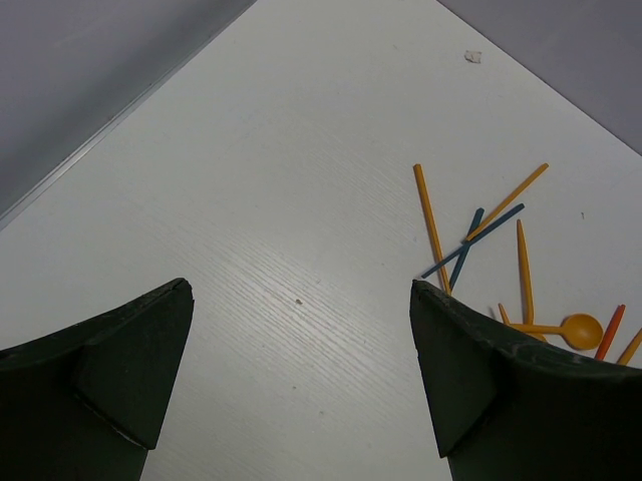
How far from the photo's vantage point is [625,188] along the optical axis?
0.557 m

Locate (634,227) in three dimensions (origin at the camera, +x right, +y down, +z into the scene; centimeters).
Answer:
(44.3, -2.3, 53.8)

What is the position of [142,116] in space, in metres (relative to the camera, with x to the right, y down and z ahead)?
(-0.176, -0.132, 0.405)

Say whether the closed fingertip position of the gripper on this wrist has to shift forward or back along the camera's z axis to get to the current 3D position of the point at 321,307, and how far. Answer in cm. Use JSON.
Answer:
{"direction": "forward", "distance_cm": 24.2}

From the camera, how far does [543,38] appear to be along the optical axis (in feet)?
1.796

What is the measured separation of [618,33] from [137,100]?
593mm

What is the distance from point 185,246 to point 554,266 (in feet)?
1.422

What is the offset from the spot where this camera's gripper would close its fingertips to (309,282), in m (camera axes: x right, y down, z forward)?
(0.001, 0.021, 0.247)

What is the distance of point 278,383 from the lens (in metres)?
0.360

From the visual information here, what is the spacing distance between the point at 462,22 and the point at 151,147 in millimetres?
484

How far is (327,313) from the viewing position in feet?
1.285

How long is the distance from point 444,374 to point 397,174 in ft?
1.243

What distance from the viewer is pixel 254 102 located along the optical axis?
44.4cm

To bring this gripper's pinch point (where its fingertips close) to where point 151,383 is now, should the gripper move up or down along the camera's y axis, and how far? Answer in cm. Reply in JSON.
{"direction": "down", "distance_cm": 2.4}

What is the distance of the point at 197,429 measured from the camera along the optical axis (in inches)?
13.09

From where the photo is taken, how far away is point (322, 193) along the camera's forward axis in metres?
0.430

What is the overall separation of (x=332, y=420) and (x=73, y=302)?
9.95 inches

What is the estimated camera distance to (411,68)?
20.54 inches

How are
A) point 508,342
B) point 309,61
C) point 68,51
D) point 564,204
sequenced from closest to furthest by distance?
point 508,342
point 68,51
point 309,61
point 564,204

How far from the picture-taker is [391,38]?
530 millimetres

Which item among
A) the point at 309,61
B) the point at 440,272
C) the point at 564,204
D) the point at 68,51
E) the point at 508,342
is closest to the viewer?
the point at 508,342

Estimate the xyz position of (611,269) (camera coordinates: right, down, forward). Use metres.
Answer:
(0.386, 0.032, 0.504)

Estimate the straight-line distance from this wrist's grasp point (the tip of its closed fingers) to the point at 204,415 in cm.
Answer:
24.5

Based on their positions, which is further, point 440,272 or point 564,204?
point 564,204

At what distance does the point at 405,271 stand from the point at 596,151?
377 mm

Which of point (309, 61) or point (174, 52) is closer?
point (174, 52)

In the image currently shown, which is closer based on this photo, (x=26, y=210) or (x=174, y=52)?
(x=26, y=210)
